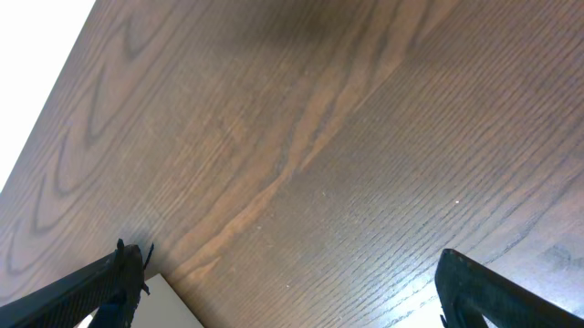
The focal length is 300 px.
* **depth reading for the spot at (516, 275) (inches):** 9.1
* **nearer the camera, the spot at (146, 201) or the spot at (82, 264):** spot at (146, 201)
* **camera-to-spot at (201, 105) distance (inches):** 13.0
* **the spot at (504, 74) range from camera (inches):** 8.9
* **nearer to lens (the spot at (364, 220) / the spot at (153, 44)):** spot at (364, 220)
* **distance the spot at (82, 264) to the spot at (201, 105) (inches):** 12.3
